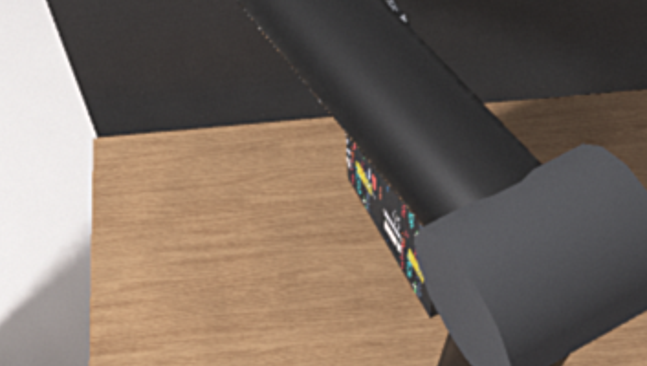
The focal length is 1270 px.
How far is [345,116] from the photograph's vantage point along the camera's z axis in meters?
0.79

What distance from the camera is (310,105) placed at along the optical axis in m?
1.56

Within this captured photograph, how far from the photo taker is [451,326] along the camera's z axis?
2.398 ft

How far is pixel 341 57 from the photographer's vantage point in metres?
0.80

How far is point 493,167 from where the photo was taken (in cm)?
71.0
